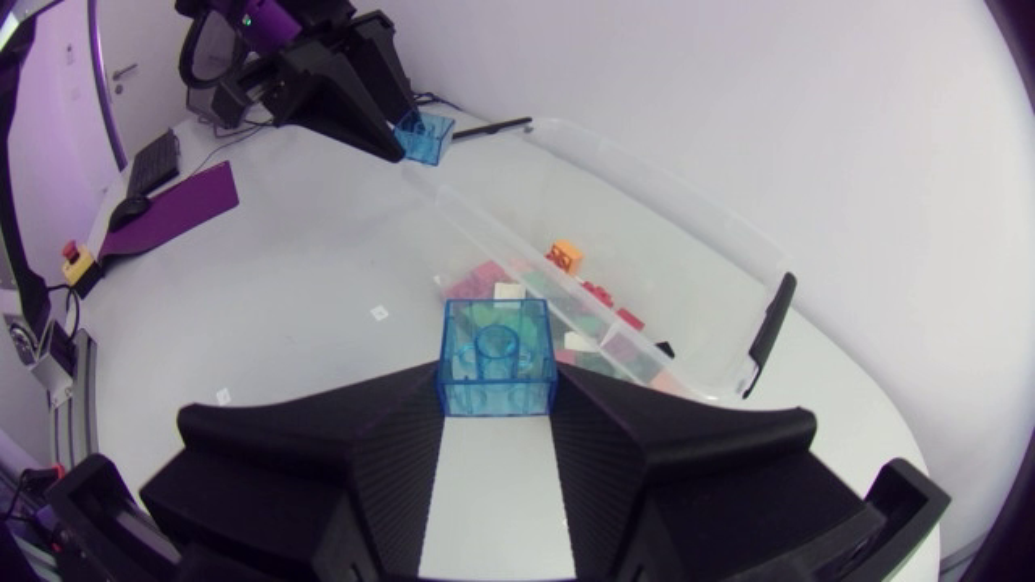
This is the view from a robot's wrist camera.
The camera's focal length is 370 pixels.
Prompt: Any idea how wide the translucent blue brick at x=497, y=366 is?
Response: Around 3.2 centimetres

Prompt: In this picture, how far from the camera is the translucent blue brick at x=497, y=366?
Response: Around 10.2 centimetres

